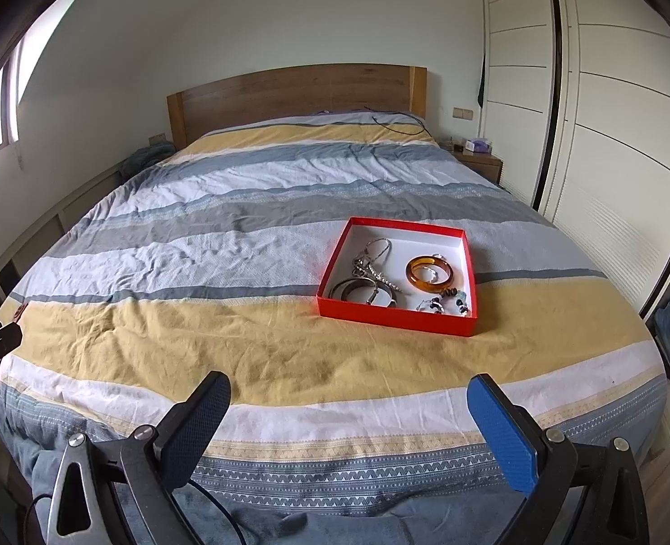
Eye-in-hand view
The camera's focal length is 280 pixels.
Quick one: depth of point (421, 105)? 163.4 cm
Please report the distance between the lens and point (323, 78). 154.9 cm
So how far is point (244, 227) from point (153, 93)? 199.7 cm
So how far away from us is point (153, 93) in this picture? 146.9 cm
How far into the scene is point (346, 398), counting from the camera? 26.1 cm
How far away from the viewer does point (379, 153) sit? 111.7 cm
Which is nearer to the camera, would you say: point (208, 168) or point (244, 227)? point (244, 227)
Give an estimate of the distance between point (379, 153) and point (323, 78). 94.6 cm
